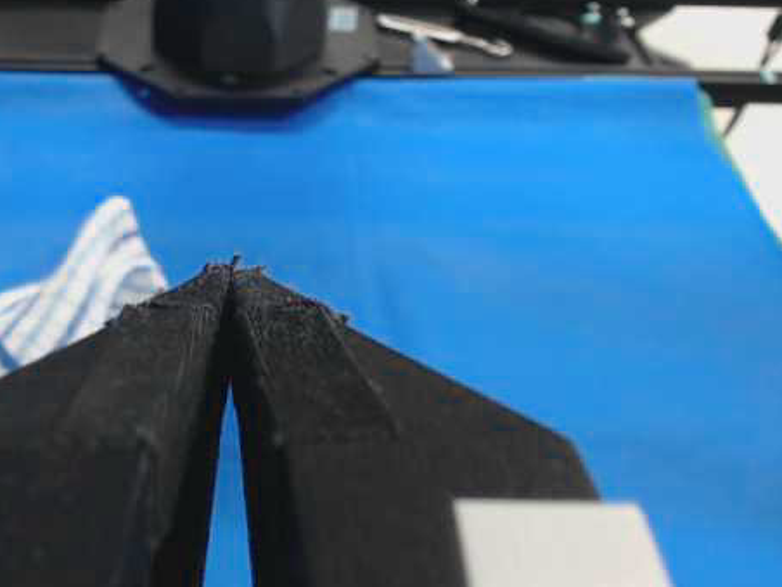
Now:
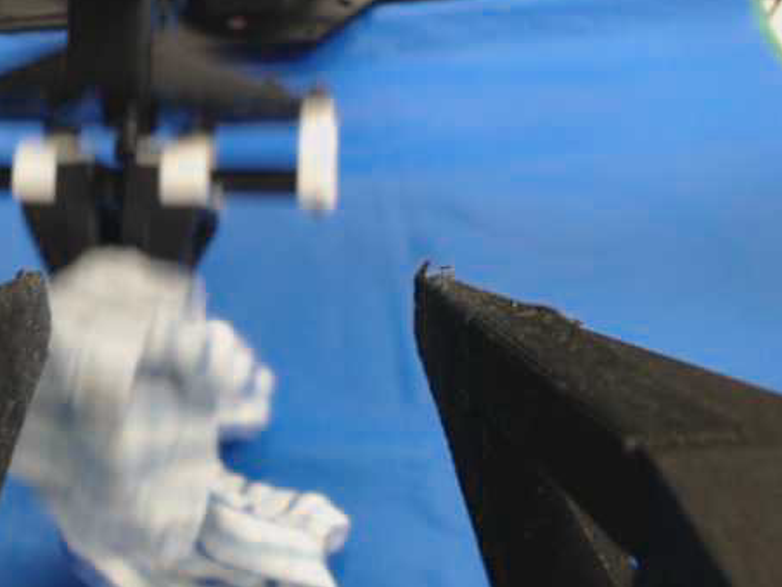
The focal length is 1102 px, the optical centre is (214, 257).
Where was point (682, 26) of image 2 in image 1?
[636, 121]
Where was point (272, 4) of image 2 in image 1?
[263, 67]
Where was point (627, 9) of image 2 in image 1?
[586, 103]
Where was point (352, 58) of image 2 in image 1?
[332, 121]
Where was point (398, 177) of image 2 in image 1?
[369, 222]
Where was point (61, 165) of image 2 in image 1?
moved
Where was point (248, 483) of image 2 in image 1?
hidden
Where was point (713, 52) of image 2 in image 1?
[663, 145]
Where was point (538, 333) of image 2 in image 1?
on the gripper
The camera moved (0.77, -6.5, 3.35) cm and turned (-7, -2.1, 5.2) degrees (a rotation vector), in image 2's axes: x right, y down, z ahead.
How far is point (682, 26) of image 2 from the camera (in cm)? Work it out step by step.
Same point in image 1: (636, 121)
Lens distortion: small
With the camera's turn undone = (636, 121) rotated by (7, 2.1, -5.2) degrees = (673, -63)
Shift in y = -63 - 26 = -89 px
Pixels from centre = -63 - 257 = -320 px
Depth = (focal length * move down - pixels from centre * move ahead) / shift = (1102 * (-6.5) - (-320) * 3.35) / (-89) = (-7163 - (-1072)) / (-89) = -6091 / (-89) = 68.4 cm
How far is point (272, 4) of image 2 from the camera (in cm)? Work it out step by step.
Same point in image 1: (263, 67)
Lens distortion: small
With the camera's turn undone = (263, 67) rotated by (7, 2.1, -5.2) degrees = (281, -81)
Shift in y = -81 - 4 = -85 px
Pixels from centre = -81 - 257 = -338 px
Depth = (focal length * move down - pixels from centre * move ahead) / shift = (1102 * (-6.5) - (-338) * 3.35) / (-85) = (-7163 - (-1132.3)) / (-85) = -6030.7 / (-85) = 70.9 cm
